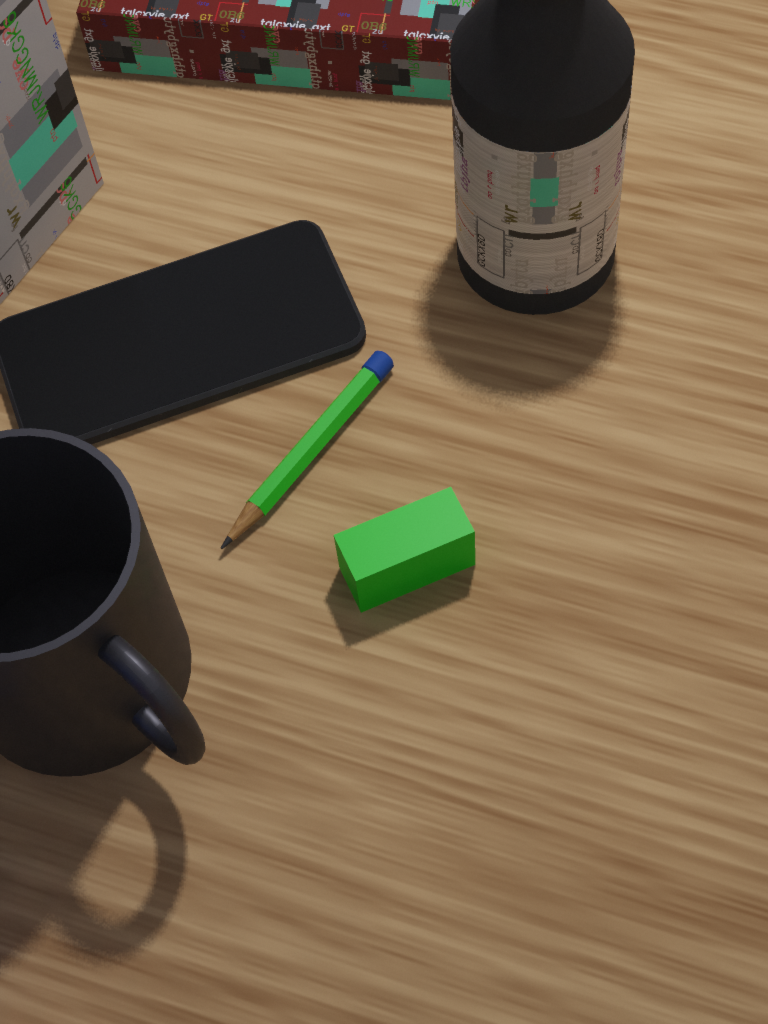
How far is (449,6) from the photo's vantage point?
760mm

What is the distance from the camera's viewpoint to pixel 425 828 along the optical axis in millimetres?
619

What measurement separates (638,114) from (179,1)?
0.705ft

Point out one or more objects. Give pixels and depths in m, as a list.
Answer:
- pencil (311, 443): 0.689 m
- block (406, 549): 0.643 m

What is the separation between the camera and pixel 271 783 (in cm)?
63.1

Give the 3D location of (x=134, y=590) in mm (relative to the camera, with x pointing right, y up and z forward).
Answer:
(-83, -26, 563)

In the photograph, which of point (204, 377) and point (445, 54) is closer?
point (204, 377)

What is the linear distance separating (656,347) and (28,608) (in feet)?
0.917

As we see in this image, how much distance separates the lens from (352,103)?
787 millimetres

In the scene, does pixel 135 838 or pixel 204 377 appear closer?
pixel 135 838

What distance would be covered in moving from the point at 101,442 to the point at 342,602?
0.417 ft

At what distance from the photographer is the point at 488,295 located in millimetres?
725

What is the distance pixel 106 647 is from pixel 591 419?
23.9 cm

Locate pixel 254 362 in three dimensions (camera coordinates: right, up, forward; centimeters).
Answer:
(-5.4, 6.3, 71.1)

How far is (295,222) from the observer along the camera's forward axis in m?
0.746

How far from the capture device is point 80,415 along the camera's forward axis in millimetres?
704

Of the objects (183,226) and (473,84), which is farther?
(183,226)

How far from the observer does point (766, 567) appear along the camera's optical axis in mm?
661
